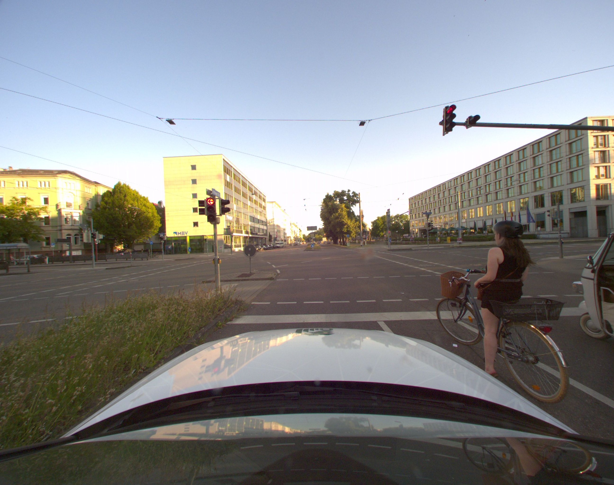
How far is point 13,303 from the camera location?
8335 millimetres

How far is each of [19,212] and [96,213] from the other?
950 centimetres

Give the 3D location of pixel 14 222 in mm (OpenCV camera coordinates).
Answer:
(-48742, -3043, 37729)

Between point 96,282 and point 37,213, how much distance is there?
50.5 metres

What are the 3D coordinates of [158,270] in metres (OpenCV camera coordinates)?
(-11.24, 2.13, 16.92)

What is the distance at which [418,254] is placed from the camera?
19.8 meters

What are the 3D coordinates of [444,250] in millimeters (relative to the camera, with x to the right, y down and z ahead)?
(13468, 925, 23152)

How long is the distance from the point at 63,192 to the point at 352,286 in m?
62.6

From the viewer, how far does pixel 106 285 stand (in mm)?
11444

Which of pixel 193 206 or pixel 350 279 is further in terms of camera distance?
pixel 193 206

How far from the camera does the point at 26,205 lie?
40397 millimetres

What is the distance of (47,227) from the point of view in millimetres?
43579

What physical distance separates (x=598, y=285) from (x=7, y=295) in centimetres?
1910

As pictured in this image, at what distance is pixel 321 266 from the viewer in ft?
48.2

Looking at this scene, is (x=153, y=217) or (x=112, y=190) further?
(x=153, y=217)

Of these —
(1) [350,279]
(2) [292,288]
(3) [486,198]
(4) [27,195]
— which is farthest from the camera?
(3) [486,198]

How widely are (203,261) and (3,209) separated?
39.9m

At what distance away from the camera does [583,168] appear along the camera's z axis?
1777 inches

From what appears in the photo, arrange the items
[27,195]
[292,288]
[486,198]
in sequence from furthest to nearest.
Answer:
[486,198]
[27,195]
[292,288]

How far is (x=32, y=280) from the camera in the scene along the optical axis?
50.0 ft

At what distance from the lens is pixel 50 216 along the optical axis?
43756mm

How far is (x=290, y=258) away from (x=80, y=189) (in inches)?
2099

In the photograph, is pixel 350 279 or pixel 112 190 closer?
pixel 350 279
